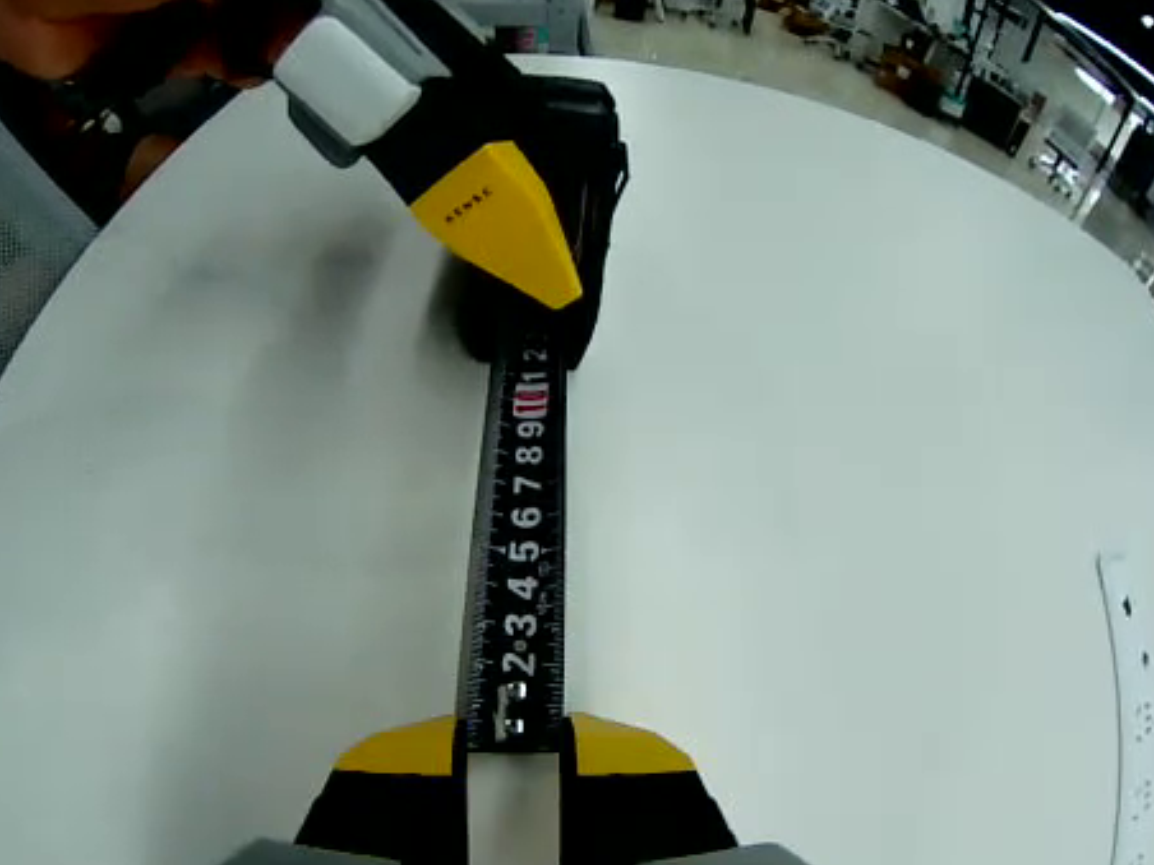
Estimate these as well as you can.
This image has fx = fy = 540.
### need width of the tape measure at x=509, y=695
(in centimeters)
2.2 centimeters

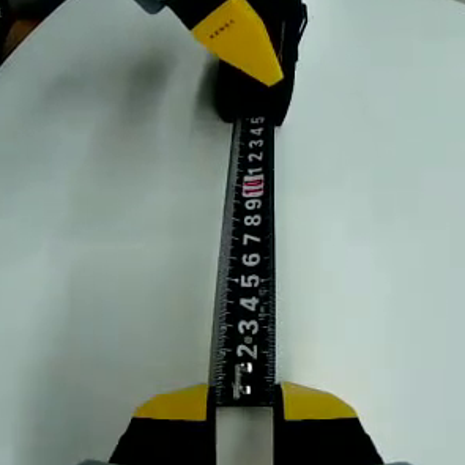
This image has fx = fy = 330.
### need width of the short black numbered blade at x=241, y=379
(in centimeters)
2.1 centimeters

